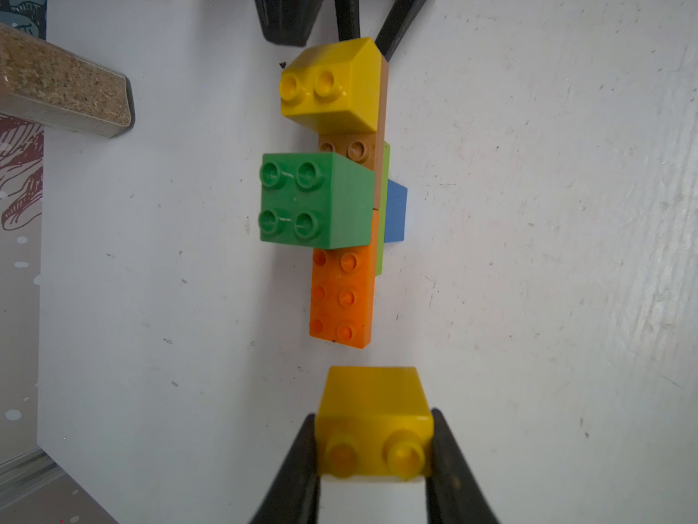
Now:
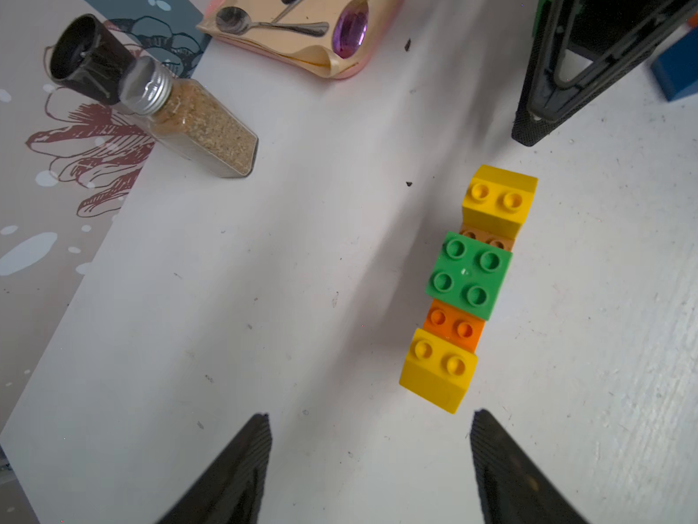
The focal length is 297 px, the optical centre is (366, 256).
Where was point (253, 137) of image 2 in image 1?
[119, 78]
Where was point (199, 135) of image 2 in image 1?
[37, 91]
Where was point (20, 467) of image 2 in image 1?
[63, 463]
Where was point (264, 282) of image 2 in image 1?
[182, 233]
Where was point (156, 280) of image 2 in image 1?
[95, 266]
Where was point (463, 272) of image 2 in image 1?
moved
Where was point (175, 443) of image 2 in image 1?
[161, 405]
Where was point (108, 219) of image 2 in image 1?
[39, 224]
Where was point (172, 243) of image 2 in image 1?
[95, 226]
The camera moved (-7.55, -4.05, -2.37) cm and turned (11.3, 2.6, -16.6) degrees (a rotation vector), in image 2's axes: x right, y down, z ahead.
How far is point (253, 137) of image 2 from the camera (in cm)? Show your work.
Match in image 1: (119, 78)
Lens distortion: small, but non-square pixels can throw off triangulation
Depth ≈ 32.2 cm
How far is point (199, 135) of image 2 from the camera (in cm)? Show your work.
Match in image 1: (37, 91)
Lens distortion: small, but non-square pixels can throw off triangulation
Depth ≈ 26.5 cm
